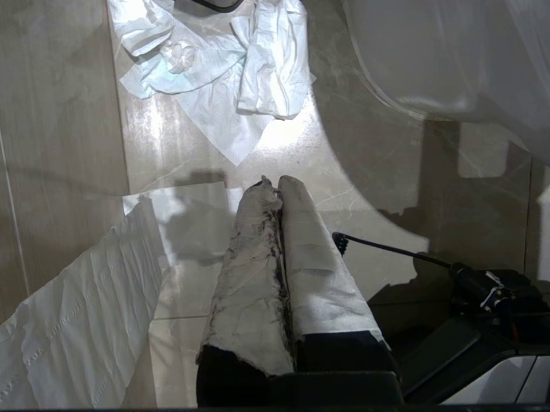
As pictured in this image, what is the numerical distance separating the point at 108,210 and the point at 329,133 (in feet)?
1.051

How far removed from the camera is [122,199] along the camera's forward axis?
0.499 m

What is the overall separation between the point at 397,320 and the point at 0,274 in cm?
54.6

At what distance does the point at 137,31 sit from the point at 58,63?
0.147 meters

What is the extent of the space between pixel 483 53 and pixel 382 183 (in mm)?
282

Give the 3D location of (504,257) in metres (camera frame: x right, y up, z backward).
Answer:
(0.349, -0.080, -0.607)

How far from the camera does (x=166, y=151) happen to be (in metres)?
0.534

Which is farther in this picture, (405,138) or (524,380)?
(405,138)

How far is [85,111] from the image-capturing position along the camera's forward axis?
40.0 cm

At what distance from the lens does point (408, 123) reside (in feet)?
1.838

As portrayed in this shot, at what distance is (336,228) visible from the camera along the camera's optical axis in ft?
1.901

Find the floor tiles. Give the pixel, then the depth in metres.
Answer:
(44,143), 0.315 metres

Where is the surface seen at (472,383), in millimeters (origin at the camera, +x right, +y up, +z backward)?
(176, -159, -351)

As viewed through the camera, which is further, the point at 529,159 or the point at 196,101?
the point at 529,159

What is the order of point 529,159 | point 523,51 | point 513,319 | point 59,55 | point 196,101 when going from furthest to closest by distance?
1. point 529,159
2. point 196,101
3. point 513,319
4. point 59,55
5. point 523,51

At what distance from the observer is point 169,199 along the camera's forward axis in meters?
0.545

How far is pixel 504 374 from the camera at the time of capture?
0.350 metres

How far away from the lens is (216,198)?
21.72 inches
